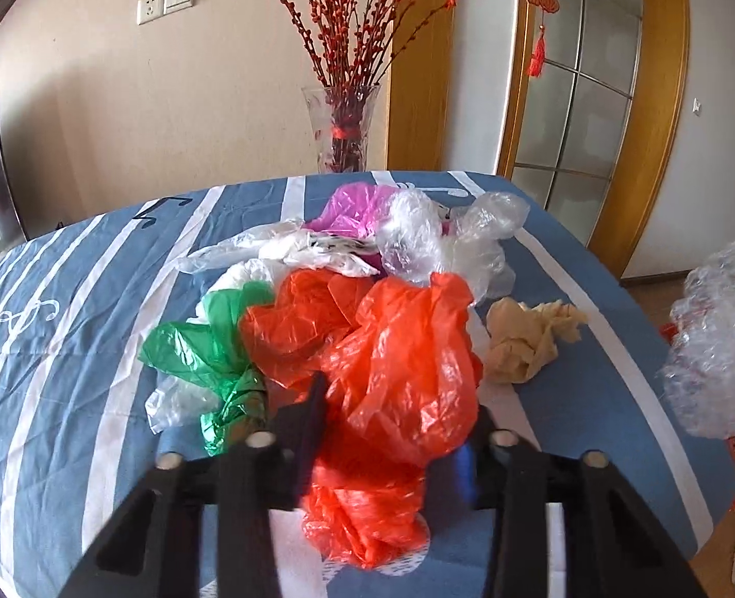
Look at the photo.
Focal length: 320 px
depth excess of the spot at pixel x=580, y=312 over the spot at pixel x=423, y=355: 8.8 cm
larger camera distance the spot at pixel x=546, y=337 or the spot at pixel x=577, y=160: The spot at pixel x=577, y=160
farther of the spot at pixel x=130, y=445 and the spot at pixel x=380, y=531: The spot at pixel x=130, y=445
